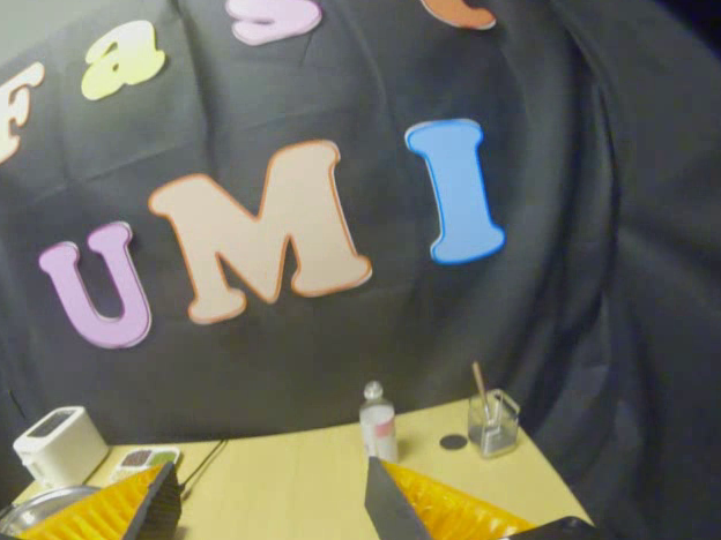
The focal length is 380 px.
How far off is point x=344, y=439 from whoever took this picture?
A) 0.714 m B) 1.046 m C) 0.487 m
A) 0.714 m
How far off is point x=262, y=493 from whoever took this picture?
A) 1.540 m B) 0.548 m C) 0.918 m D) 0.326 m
B) 0.548 m
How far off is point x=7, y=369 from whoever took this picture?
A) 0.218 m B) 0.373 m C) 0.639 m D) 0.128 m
C) 0.639 m
